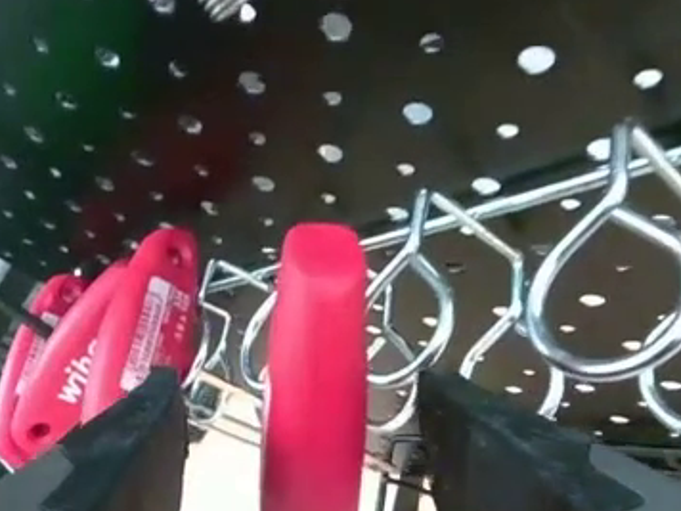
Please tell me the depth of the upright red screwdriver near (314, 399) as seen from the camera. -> About 9.1 centimetres.
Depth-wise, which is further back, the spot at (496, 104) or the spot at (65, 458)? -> Probably the spot at (496, 104).
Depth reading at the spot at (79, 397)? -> That's 18.7 centimetres.
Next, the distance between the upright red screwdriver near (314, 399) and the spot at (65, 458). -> Around 3.7 centimetres.
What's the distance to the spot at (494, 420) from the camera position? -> 8.3 centimetres.
